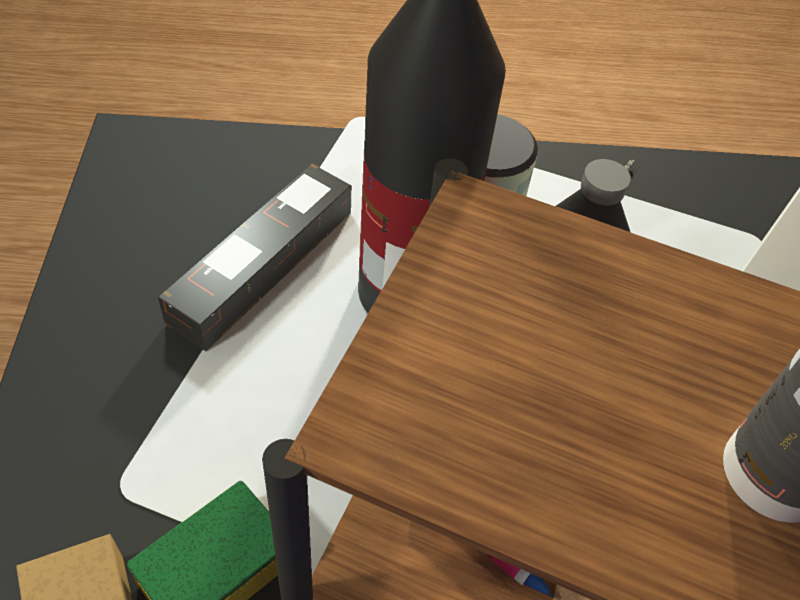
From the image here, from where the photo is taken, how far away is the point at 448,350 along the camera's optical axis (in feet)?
1.409

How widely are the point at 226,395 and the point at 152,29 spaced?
1.847 meters

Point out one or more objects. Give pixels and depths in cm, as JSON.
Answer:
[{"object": "sponge", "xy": [211, 552], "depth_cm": 53.7}]

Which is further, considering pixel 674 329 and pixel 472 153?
pixel 472 153

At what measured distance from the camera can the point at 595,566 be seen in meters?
0.366

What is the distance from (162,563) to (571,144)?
55.4 cm

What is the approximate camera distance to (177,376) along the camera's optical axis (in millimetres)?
657

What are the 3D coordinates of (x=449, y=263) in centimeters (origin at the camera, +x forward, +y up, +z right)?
(46.4, 2.0, 2.7)

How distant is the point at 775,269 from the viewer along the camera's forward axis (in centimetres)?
74.8

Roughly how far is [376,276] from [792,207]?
41.7cm

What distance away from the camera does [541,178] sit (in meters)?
0.816

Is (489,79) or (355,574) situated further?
(355,574)

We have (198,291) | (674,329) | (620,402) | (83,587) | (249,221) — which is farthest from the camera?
(249,221)

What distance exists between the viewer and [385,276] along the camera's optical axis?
0.649 m

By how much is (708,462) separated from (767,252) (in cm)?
42.1

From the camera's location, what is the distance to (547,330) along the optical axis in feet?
1.447

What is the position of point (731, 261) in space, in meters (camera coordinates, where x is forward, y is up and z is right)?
(0.766, 0.035, 0.299)

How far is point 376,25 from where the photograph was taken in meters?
2.312
